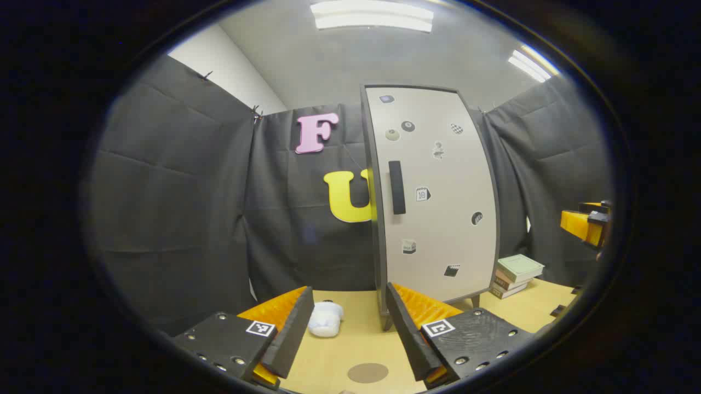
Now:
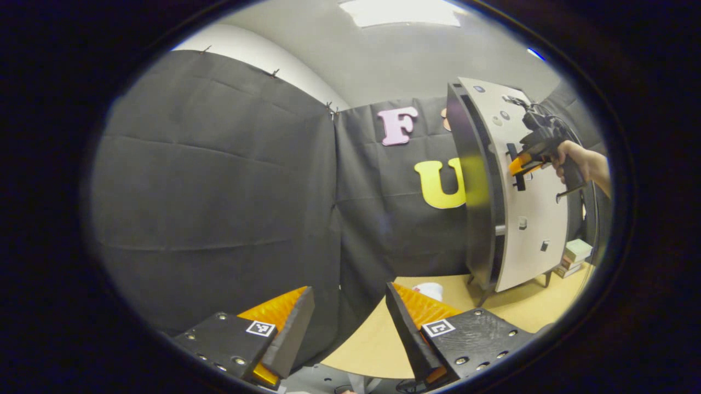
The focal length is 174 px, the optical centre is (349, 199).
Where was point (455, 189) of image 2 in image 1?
[365, 201]
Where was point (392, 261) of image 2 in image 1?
[300, 273]
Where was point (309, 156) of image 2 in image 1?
[218, 164]
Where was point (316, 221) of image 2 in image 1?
[221, 231]
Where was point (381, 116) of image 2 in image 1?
[300, 122]
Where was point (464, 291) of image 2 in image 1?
[373, 309]
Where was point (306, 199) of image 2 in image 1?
[211, 208]
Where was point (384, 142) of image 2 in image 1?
[297, 150]
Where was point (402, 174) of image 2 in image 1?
[311, 185]
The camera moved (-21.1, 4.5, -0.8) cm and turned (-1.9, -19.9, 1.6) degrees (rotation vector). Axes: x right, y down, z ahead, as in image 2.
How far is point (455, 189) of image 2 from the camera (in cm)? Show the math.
Match in image 1: (365, 201)
Lens distortion: too large to triangulate
Depth ≈ 89.9 cm
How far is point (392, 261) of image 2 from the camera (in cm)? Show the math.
Match in image 1: (300, 273)
Lens distortion: too large to triangulate
Depth ≈ 99.6 cm
